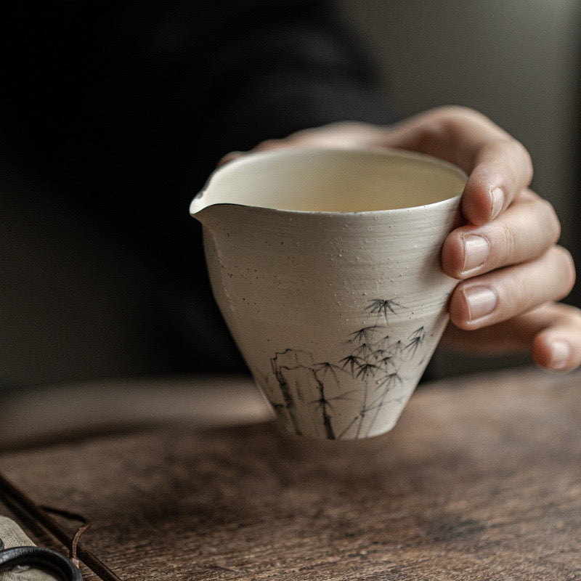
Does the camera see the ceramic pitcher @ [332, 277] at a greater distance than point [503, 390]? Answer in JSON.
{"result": false}
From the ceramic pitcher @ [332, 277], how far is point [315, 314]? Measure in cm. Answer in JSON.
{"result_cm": 1.4}
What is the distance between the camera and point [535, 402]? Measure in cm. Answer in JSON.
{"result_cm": 43.0}
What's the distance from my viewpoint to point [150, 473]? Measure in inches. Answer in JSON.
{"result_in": 14.6}
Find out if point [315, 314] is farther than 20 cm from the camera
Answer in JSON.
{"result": true}
